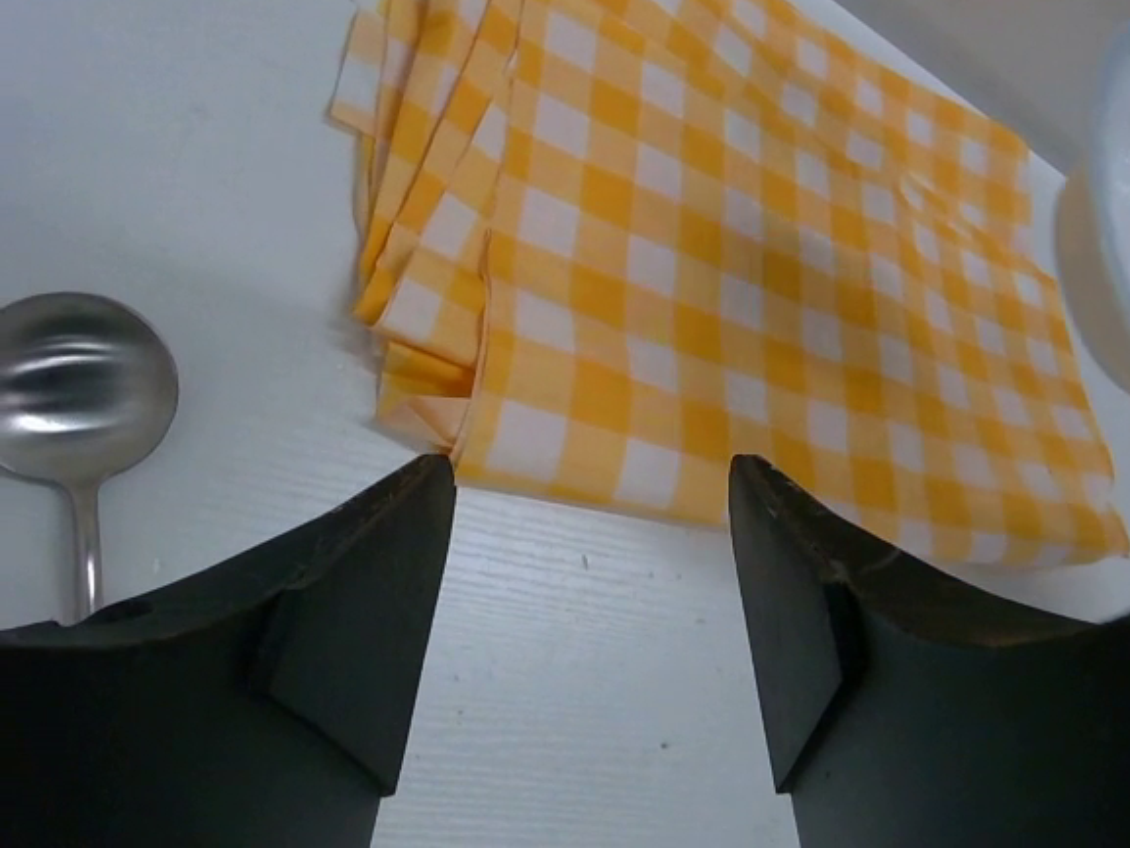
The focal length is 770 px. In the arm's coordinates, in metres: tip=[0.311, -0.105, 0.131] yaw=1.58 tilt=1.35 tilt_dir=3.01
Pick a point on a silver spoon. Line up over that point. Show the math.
Silver spoon: pixel (79, 388)
Going straight down, the gripper lands at: (403, 577)
Error right in the image ~ -0.098 m
Error up in the image ~ 0.035 m
Image right, in the arm's axes = (cos(yaw), sin(yaw)) = (cos(1.58), sin(1.58)) = (-0.009, 1.000)
Image up, in the arm's axes = (-sin(yaw), cos(yaw)) = (-1.000, -0.009)
Move = error right * image right + error up * image up = -0.098 * (-0.009, 1.000) + 0.035 * (-1.000, -0.009) = (-0.034, -0.098) m
New position = tip + move = (0.311, -0.105) + (-0.034, -0.098) = (0.277, -0.203) m
Length of the move = sqrt((-0.034)**2 + (-0.098)**2) = 0.104 m
Lined up before moving (within 0.02 m)? 0.104 >= 0.02, so no
